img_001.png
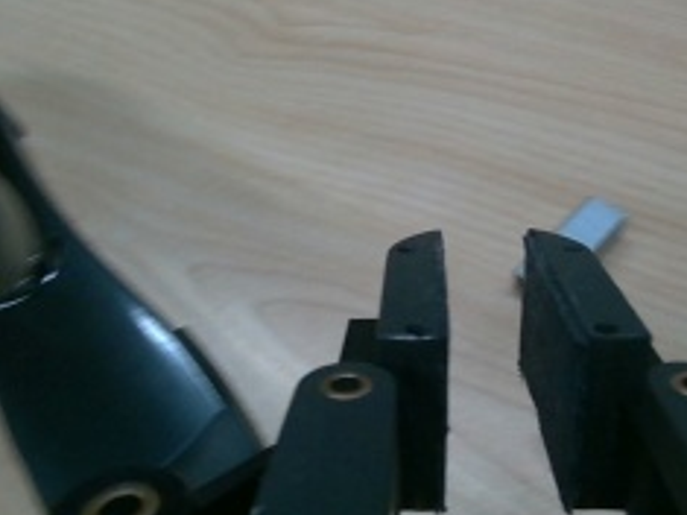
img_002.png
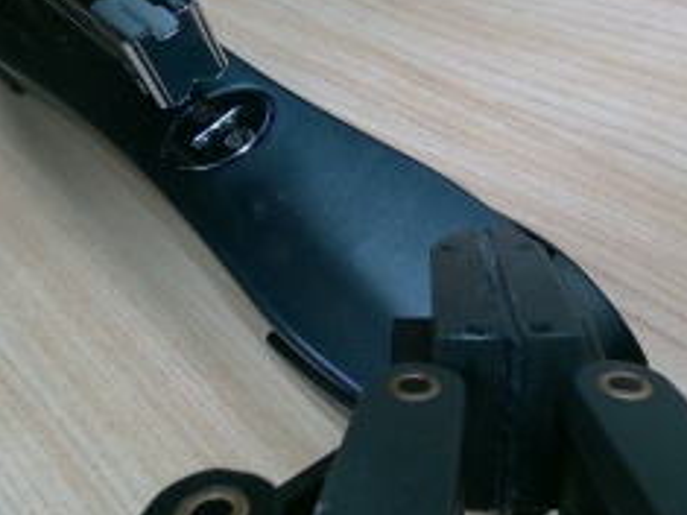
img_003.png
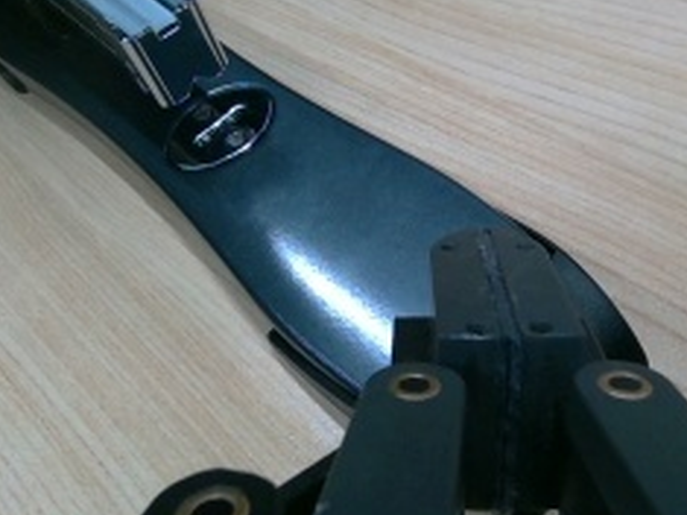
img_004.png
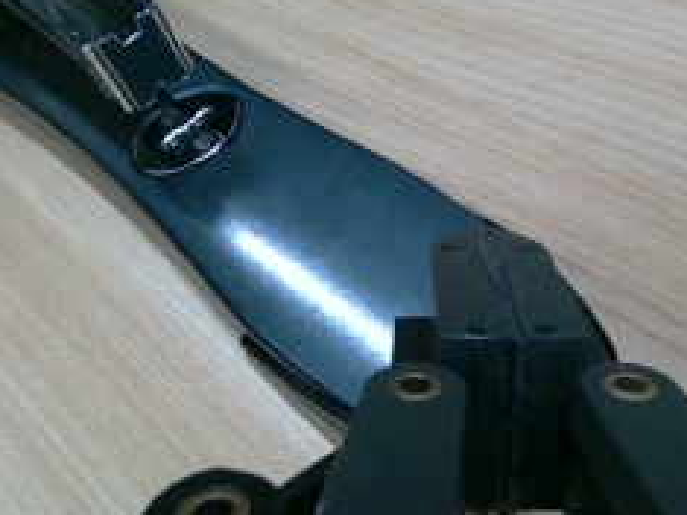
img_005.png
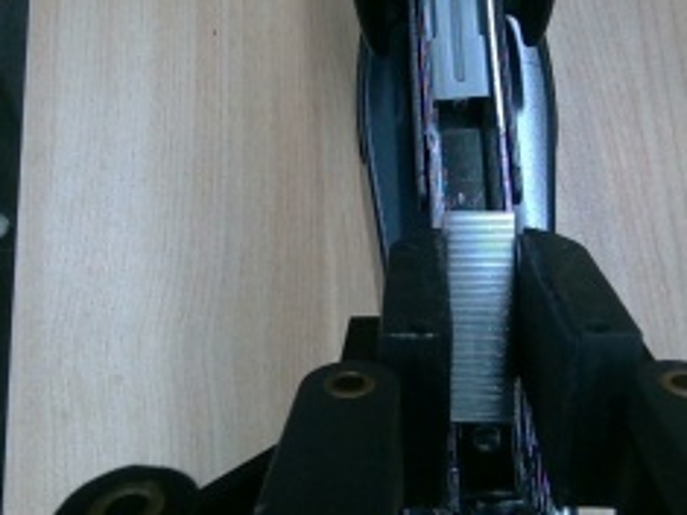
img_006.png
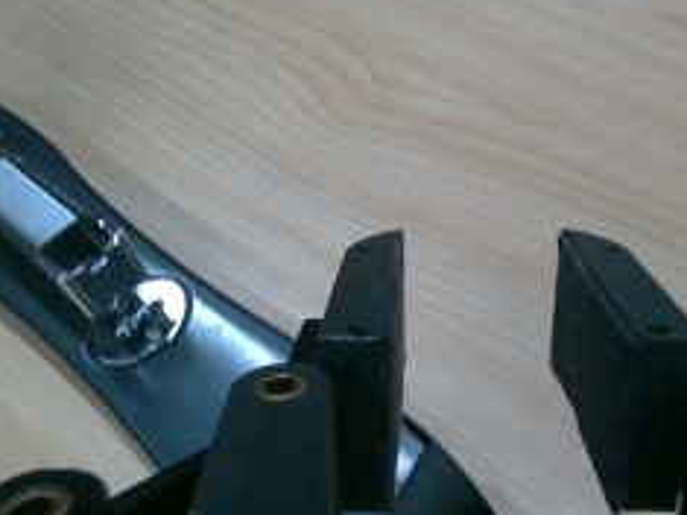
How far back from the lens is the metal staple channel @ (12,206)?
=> 17.5cm
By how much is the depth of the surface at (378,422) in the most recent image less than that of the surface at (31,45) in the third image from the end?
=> 10.7cm
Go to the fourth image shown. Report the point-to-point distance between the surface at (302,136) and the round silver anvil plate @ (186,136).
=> 2.8cm
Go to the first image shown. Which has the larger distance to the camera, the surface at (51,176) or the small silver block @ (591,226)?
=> the surface at (51,176)
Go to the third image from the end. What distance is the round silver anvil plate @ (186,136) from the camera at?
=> 15.3cm
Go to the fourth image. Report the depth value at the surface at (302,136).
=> 14.8cm
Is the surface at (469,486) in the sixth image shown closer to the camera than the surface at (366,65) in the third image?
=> yep
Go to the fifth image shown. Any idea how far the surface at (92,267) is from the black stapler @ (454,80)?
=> 11.4cm
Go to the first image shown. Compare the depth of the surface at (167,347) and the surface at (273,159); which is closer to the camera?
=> the surface at (167,347)
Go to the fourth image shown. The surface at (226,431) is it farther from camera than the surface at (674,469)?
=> yep
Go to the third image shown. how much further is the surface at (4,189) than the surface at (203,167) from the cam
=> 3.7cm
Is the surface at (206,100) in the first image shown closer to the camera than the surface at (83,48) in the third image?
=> nope
